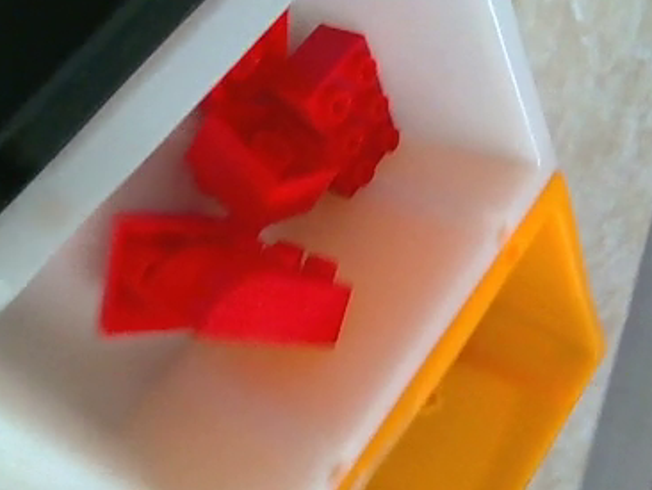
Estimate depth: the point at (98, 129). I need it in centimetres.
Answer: 11.9 cm
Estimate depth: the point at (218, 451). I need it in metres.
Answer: 0.203 m
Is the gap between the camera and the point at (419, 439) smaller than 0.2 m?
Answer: no
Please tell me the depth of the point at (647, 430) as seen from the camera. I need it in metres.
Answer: 0.588 m
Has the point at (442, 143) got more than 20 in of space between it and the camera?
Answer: no
